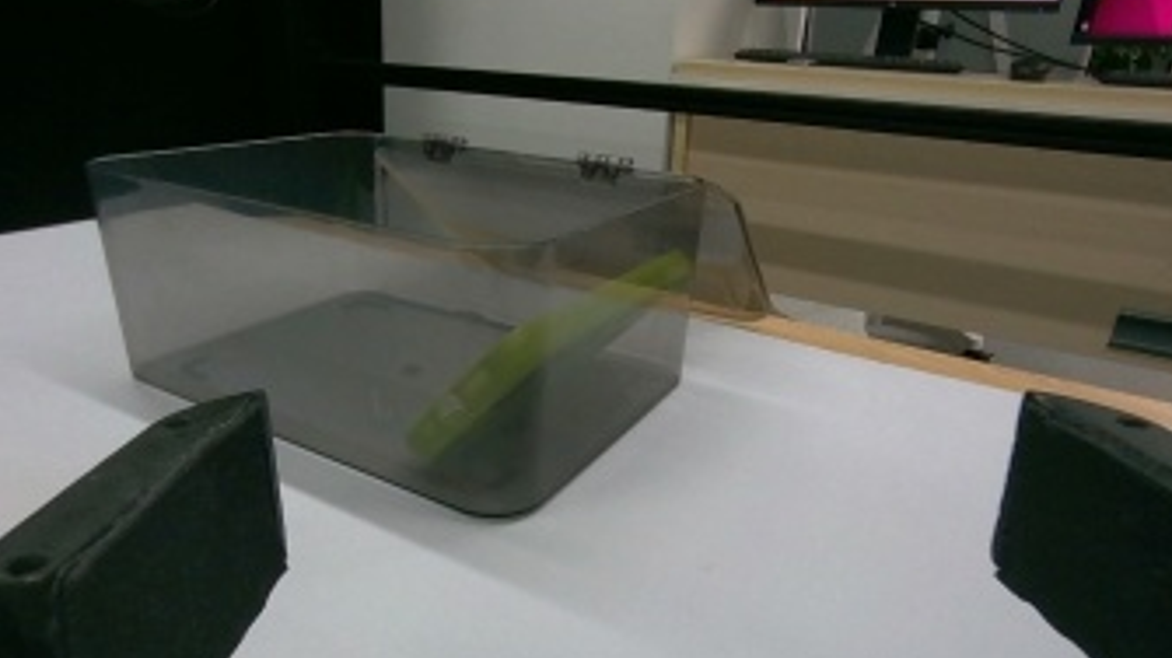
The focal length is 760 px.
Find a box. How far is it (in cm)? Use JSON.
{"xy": [428, 285], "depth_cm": 23.8}
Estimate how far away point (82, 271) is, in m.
0.50
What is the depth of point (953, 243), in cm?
130.9
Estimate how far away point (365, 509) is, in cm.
26.5
